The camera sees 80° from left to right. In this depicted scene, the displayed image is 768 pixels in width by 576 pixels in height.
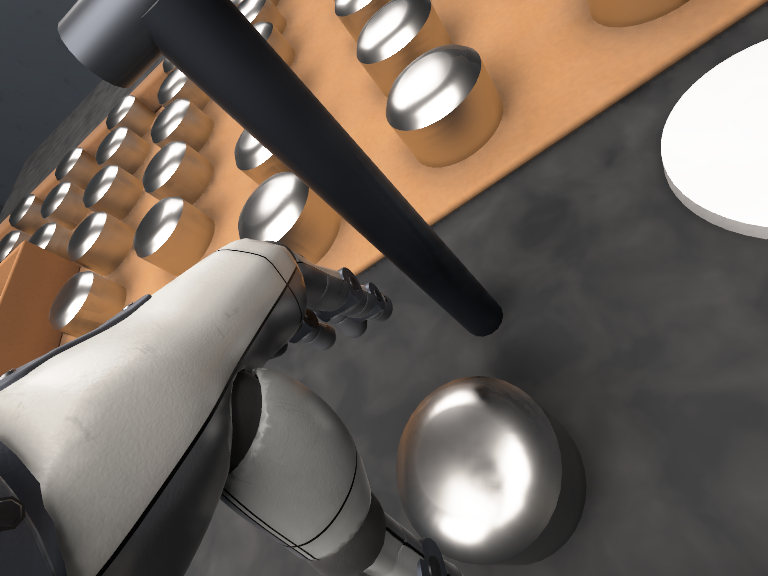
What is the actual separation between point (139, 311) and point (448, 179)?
1.044 ft

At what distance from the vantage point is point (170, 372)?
0.264ft

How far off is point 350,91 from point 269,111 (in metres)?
0.421

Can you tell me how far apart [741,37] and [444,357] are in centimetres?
29.0

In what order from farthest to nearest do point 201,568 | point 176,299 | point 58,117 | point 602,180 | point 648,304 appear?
1. point 58,117
2. point 201,568
3. point 602,180
4. point 648,304
5. point 176,299

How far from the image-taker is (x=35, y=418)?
6.7cm

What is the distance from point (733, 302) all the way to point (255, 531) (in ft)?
1.128

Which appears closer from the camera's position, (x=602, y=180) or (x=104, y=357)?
(x=104, y=357)

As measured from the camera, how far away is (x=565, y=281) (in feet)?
0.965

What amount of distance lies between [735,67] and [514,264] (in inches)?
6.94

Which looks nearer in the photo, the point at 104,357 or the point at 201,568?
the point at 104,357

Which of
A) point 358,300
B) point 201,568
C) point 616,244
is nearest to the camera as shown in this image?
point 358,300

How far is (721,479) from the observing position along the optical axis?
0.209 m

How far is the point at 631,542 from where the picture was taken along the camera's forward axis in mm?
216

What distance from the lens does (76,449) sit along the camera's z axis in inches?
2.55

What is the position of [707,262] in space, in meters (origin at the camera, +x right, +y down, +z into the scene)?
(0.179, -0.014, 0.253)

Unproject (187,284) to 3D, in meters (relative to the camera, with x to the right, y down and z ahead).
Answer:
(-0.046, -0.001, 0.108)

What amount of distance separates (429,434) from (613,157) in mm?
229

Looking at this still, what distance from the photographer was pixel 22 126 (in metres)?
1.865

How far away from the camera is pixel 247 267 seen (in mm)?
119

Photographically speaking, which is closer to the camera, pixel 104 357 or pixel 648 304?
pixel 104 357

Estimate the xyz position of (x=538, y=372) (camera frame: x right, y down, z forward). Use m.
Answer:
(0.094, 0.051, 0.277)

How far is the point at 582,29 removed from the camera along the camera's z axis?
0.374m
